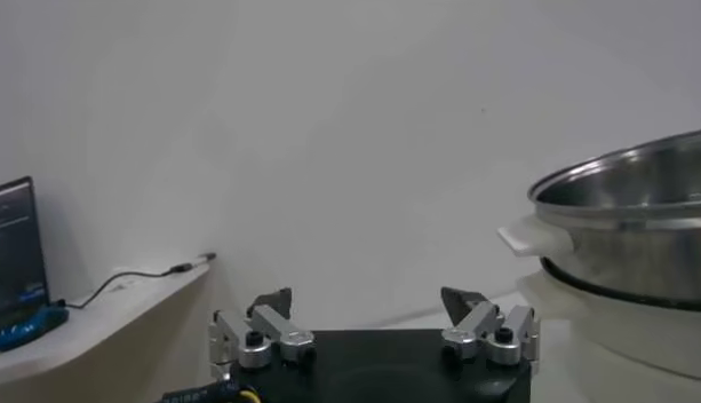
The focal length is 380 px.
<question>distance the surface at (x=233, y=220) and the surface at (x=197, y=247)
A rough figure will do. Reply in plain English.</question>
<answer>The surface at (x=233, y=220) and the surface at (x=197, y=247) are 93 millimetres apart.</answer>
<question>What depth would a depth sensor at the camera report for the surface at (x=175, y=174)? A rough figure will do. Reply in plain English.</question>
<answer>From the look of it, the surface at (x=175, y=174) is 697 millimetres from the camera.</answer>
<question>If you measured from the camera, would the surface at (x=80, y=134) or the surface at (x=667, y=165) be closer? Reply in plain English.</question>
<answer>Between the surface at (x=80, y=134) and the surface at (x=667, y=165), the lens is nearest to the surface at (x=667, y=165).</answer>
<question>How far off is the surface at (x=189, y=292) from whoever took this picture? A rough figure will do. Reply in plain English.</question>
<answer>In camera coordinates, the surface at (x=189, y=292) has a depth of 723 millimetres.</answer>
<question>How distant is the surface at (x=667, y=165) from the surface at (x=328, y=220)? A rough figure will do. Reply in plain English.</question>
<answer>The actual distance between the surface at (x=328, y=220) and the surface at (x=667, y=165) is close to 482 millimetres.</answer>
